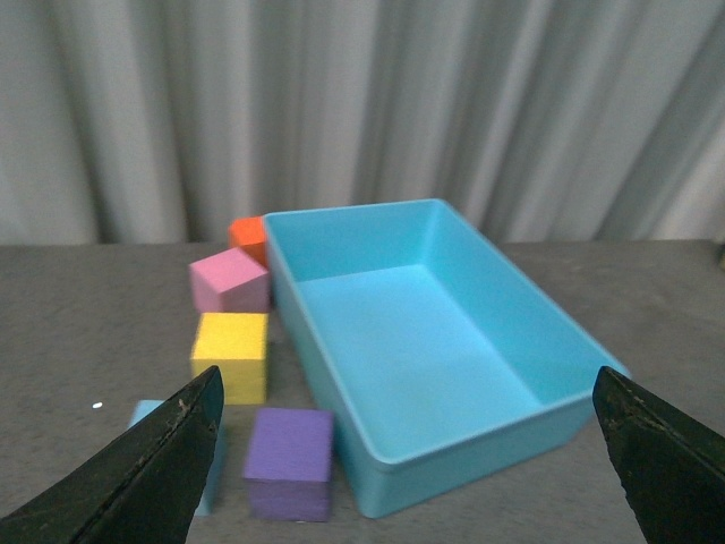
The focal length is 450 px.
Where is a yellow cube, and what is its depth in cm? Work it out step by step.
Pixel: (230, 342)
Edge pixels: (229, 313), (229, 404)
Size in the image = 404 - 313 = 91 px
True size ≈ 8.3 cm
Distance = focal length × true size / size in the image = 450 × 8.3 / 91 = 41.0 cm
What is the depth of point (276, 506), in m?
0.33
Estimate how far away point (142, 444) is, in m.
0.07
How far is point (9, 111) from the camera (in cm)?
47.5
